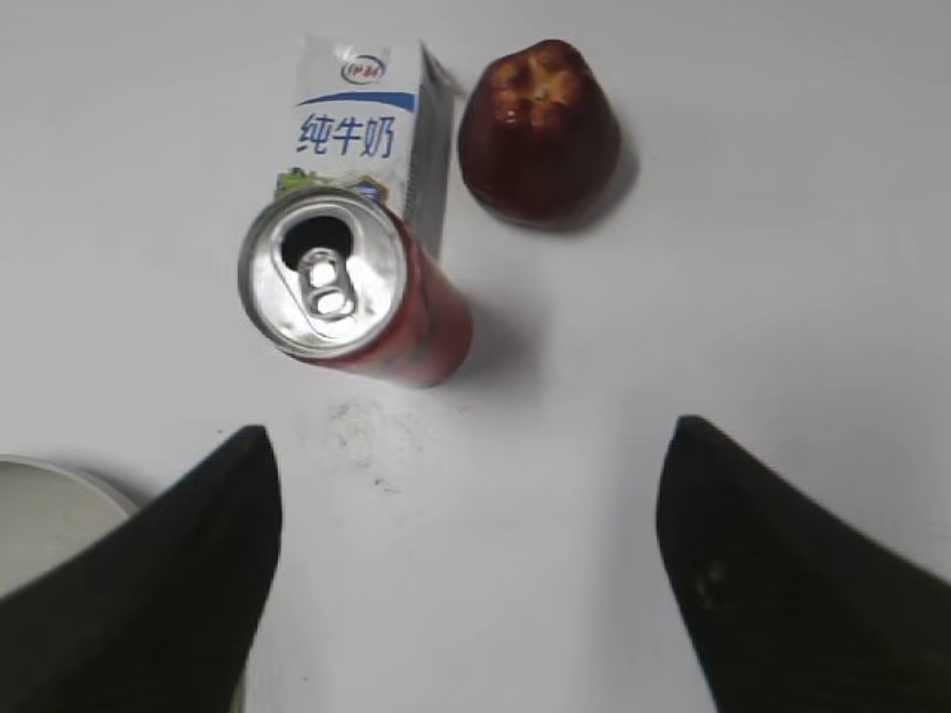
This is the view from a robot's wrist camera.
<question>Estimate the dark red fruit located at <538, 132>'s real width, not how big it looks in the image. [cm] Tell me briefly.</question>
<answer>About 6.9 cm, judging by the image.</answer>
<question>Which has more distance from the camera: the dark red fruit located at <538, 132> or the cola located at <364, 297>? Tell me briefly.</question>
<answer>The more distant is the dark red fruit.</answer>
